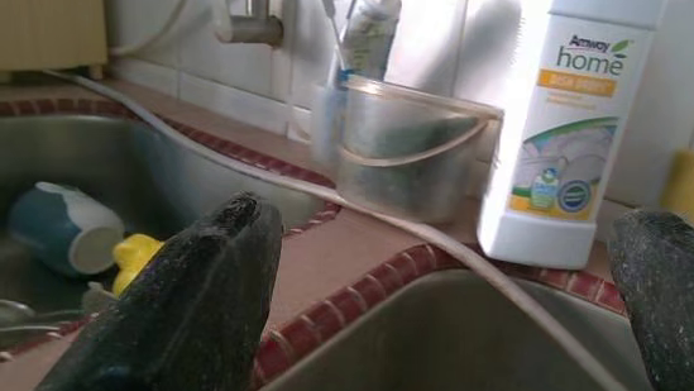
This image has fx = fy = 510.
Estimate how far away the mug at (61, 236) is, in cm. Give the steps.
True size ≈ 7.8 cm
Edge pixels: (44, 264), (86, 196)
Apparent size = √((86 - 44)² + (264 - 196)²) = 80 px
Distance from the camera = focal length × true size / apparent size = 510 × 7.8 / 80 = 49.7 cm
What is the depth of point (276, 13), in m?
0.531
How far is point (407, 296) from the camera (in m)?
0.330
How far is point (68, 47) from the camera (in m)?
0.626
